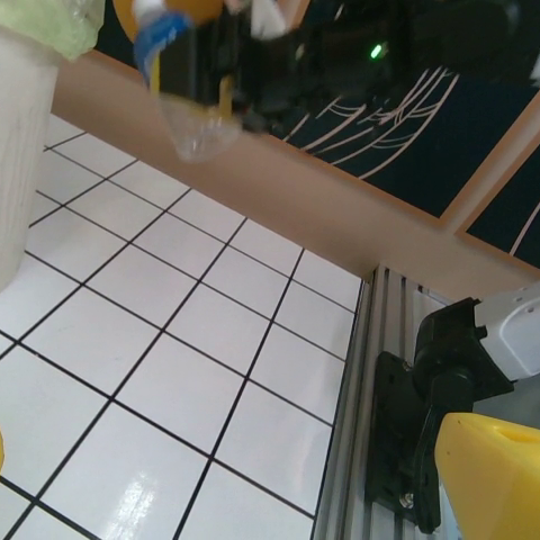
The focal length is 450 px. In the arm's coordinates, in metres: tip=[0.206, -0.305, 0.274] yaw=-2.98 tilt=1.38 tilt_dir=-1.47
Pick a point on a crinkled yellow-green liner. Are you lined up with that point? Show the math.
Crinkled yellow-green liner: at (35, 18)
Where the gripper would land if it went straight down: below the image
Offset right in the image: about -0.116 m
Offset up in the image: about 0.244 m
Image right, in the arm's axes = (cos(yaw), sin(yaw)) = (cos(-2.98), sin(-2.98)) = (-0.987, -0.161)
Image up, in the arm's axes = (-sin(yaw), cos(yaw)) = (0.161, -0.987)
Move = offset right * image right + offset up * image up = -0.116 * (-0.987, -0.161) + 0.244 * (0.161, -0.987) = (0.154, -0.222) m
Goal = tip + move = (0.206, -0.305) + (0.154, -0.222) = (0.360, -0.527) m
Length of the move = sqrt(0.154^2 + (-0.222)^2) = 0.270 m
Lined up (within 0.02 m)? 0.270 >= 0.02, so no
